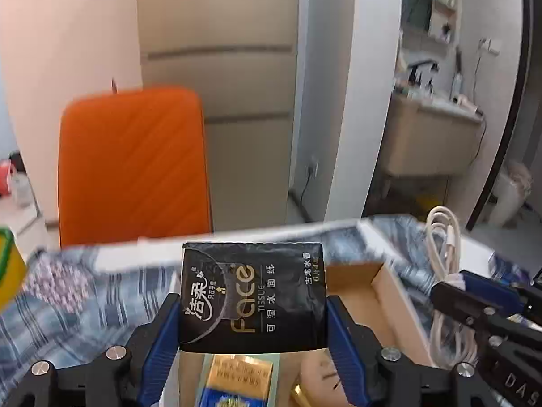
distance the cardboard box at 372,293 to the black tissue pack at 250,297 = 0.249 meters
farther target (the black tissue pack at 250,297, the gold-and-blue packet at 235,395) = the gold-and-blue packet
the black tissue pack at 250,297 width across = 0.061 meters
